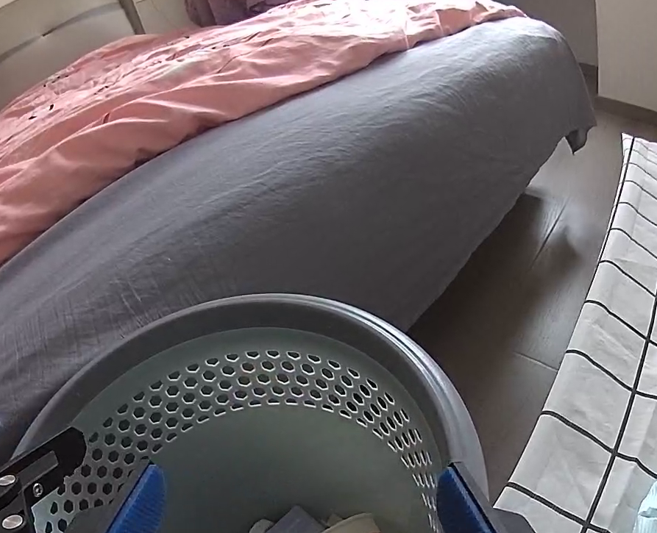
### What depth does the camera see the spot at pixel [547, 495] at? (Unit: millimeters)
154

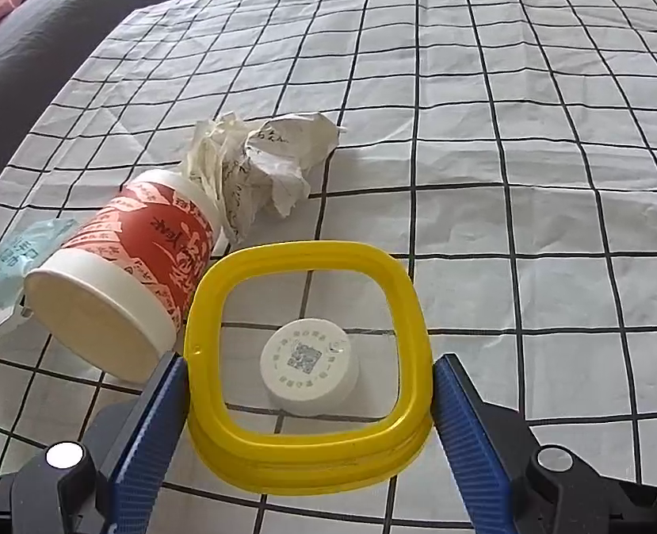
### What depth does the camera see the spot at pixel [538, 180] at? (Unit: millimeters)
226

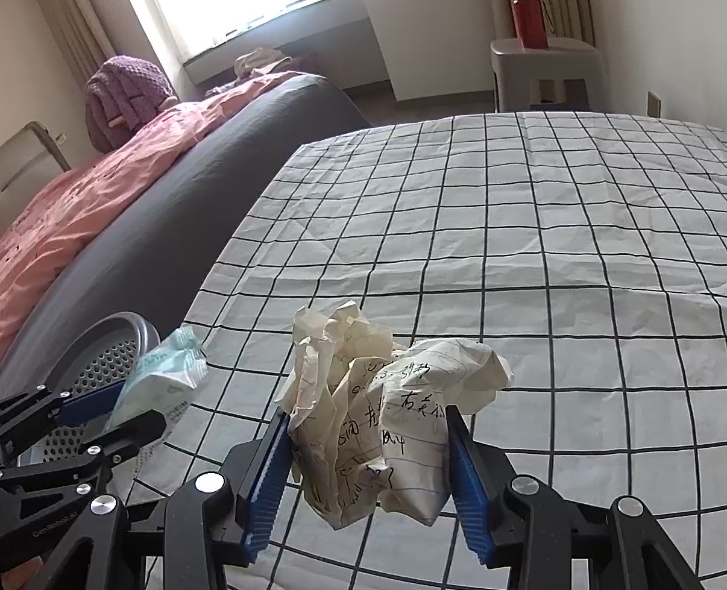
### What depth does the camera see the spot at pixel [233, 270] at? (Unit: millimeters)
369

